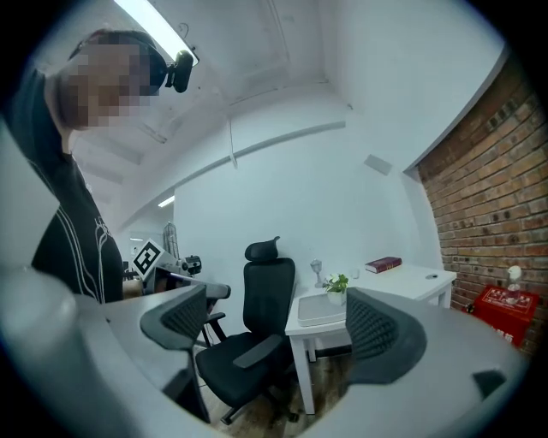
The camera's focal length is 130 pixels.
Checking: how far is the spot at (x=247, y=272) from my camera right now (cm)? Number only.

97.9

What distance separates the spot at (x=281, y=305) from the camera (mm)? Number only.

680

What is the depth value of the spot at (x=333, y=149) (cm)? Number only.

105.9

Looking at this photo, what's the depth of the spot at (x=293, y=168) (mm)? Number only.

1123

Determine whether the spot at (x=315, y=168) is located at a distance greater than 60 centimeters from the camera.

Yes

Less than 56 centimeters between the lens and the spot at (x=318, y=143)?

No

